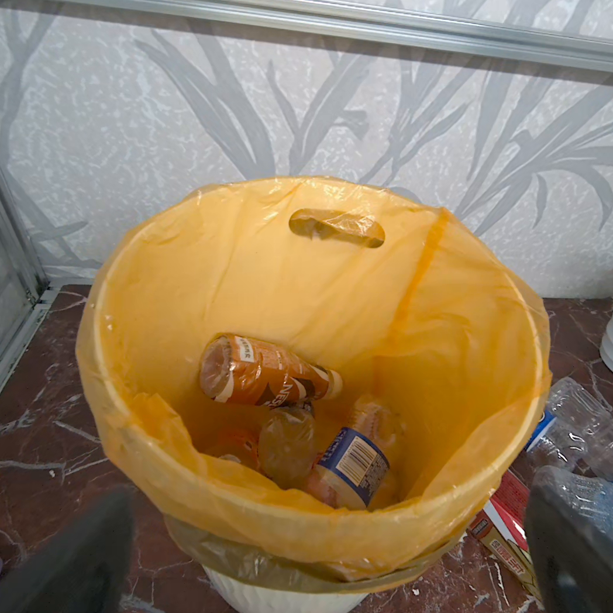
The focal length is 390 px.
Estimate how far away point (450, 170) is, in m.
0.608
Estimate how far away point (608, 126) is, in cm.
58.3
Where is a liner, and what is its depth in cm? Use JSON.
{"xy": [231, 485], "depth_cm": 15.5}
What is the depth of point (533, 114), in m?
0.563
